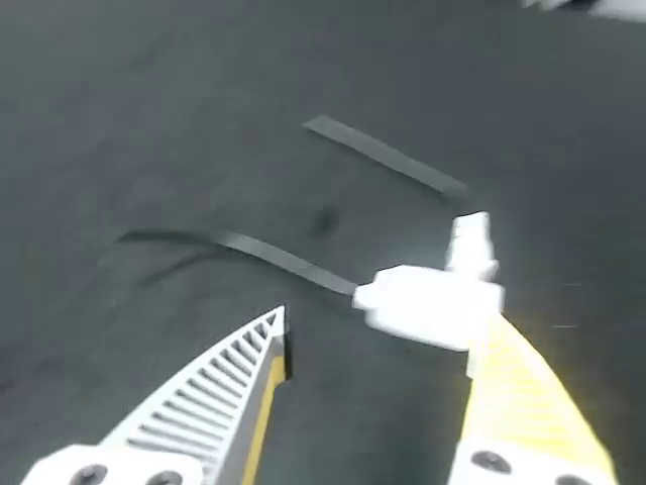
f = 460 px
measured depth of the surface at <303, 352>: 22.2 cm.
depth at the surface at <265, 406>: 10.3 cm.
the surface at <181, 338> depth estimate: 22.6 cm.
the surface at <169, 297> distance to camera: 23.8 cm.
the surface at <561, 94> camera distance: 32.4 cm.
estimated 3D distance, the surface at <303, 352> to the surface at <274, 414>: 3.1 cm.
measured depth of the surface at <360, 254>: 25.2 cm.
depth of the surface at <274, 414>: 20.6 cm.
